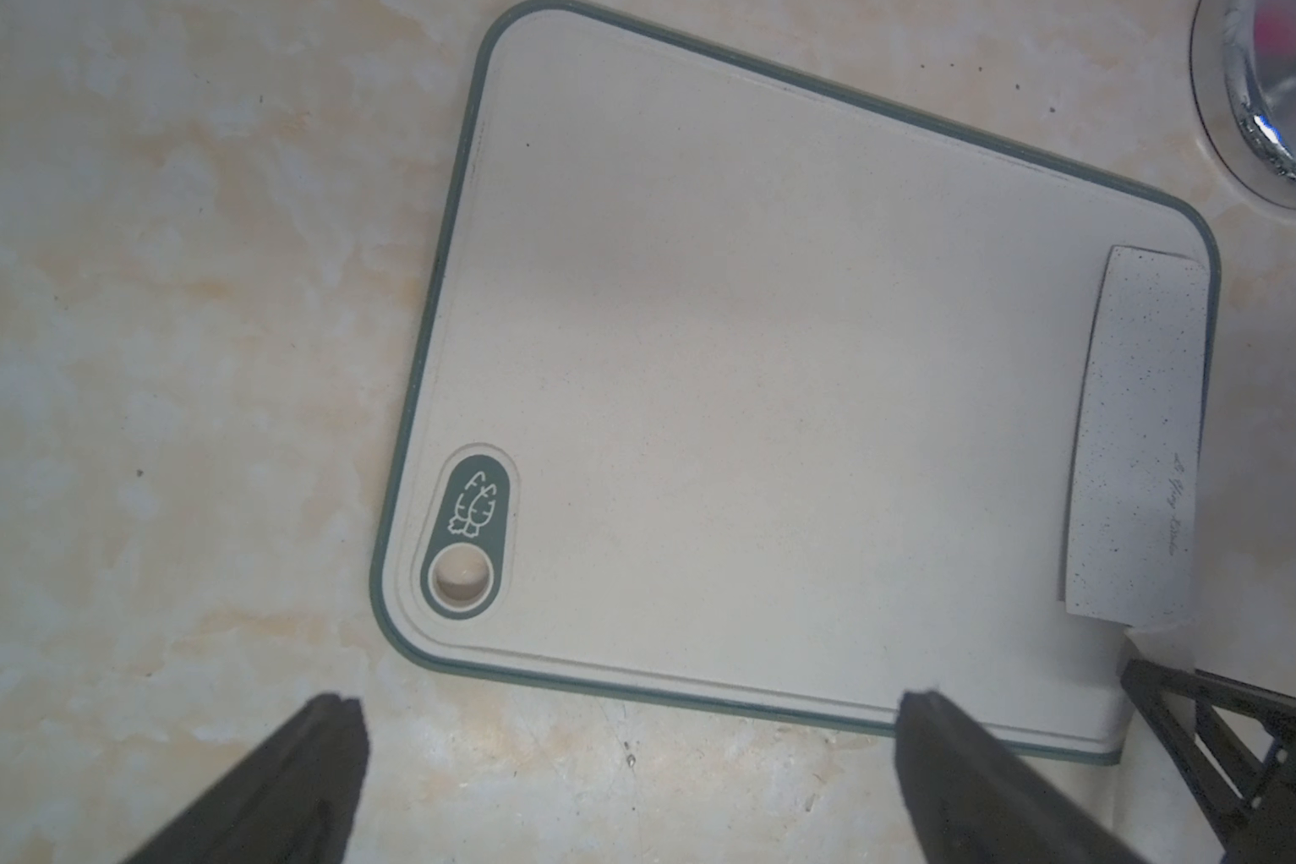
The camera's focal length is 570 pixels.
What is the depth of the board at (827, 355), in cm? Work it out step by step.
True span ≈ 28.4 cm
Edges: (755, 714), (879, 100)
Span in pixels = sqrt((879 - 755)^2 + (714 - 100)^2) = 626 px
Distance = focal length * true span / span in pixels = 570 * 28.4 / 626 = 25.9 cm
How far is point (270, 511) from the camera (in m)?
0.235
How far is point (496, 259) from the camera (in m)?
0.251
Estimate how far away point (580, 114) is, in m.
0.260
